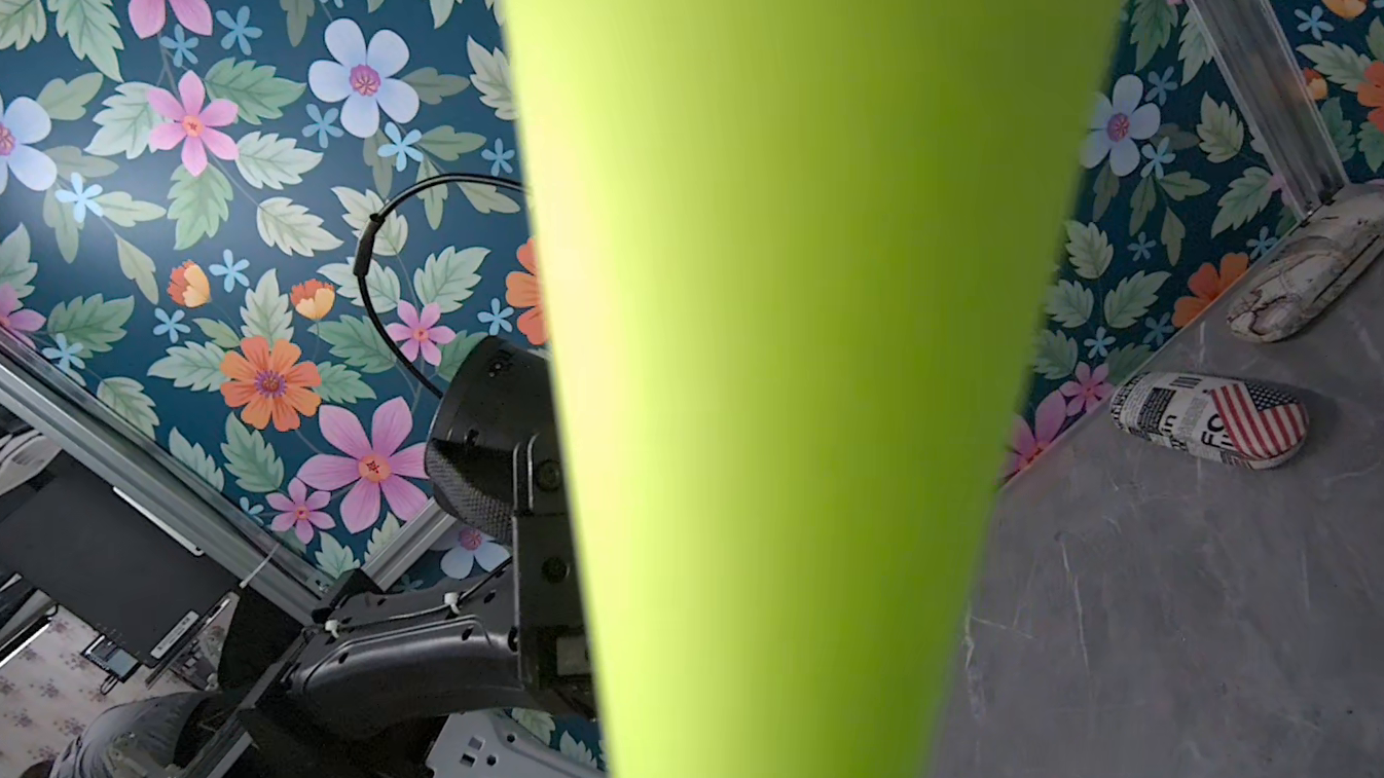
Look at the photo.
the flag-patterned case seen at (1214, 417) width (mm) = 67
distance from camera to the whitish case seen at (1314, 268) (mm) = 592
